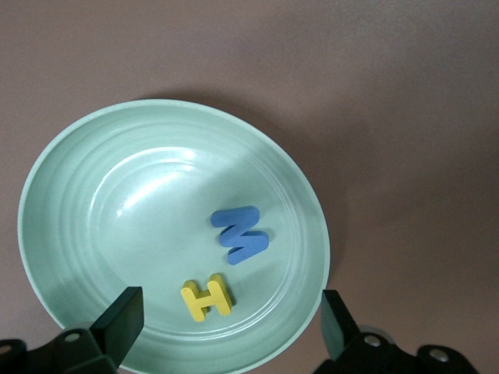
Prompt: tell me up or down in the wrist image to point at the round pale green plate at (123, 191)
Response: up

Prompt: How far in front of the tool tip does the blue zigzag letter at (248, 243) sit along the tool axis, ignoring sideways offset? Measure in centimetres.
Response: 4.2

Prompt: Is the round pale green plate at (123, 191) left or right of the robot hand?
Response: left

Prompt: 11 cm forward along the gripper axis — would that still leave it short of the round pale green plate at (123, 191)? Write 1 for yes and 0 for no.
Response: 0

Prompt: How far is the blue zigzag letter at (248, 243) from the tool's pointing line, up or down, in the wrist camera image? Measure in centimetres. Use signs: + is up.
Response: 2.3

